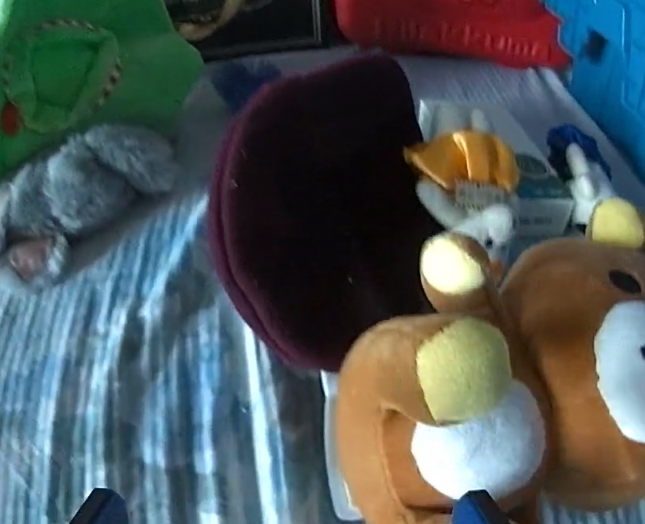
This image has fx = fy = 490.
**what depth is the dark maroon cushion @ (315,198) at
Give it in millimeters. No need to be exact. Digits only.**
247

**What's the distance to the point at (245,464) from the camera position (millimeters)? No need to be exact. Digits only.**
218

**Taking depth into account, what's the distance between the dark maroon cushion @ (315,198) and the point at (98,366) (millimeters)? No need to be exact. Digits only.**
155

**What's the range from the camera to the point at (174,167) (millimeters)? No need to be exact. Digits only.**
351

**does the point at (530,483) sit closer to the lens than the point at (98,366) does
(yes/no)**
yes

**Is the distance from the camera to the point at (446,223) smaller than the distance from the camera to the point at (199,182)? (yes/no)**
yes

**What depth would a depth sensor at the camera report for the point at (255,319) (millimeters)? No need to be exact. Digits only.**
227

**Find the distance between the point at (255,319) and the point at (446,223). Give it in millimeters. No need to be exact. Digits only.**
124

